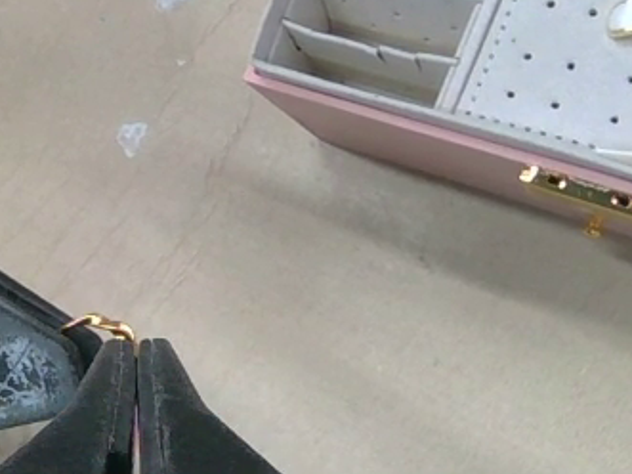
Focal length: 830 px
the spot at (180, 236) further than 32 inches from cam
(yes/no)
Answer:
no
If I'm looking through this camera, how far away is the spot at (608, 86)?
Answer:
roughly 9.9 inches
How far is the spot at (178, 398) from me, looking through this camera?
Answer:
roughly 4.3 inches
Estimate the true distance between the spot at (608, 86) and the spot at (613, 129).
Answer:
roughly 0.5 inches
